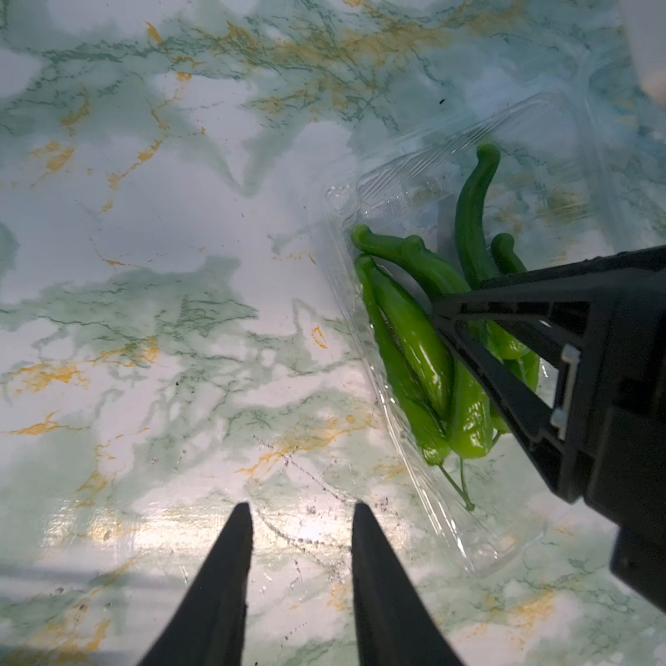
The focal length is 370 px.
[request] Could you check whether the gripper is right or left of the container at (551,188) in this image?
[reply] Left.
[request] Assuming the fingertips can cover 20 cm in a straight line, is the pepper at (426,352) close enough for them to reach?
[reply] Yes.
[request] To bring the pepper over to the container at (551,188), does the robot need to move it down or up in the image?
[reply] Up.
